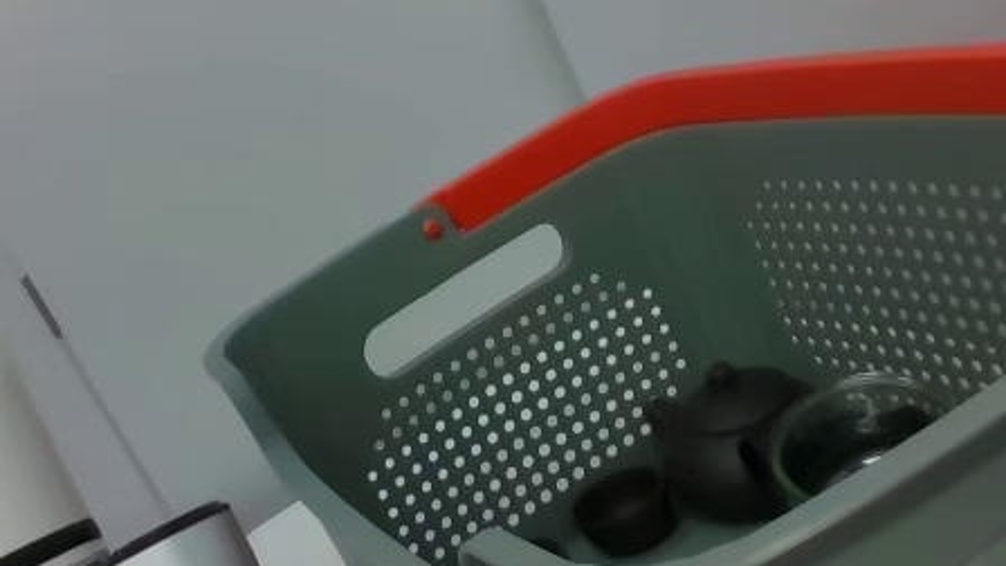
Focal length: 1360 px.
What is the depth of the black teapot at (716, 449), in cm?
61.5
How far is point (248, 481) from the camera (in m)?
0.874
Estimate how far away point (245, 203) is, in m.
0.838
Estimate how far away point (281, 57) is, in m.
0.824
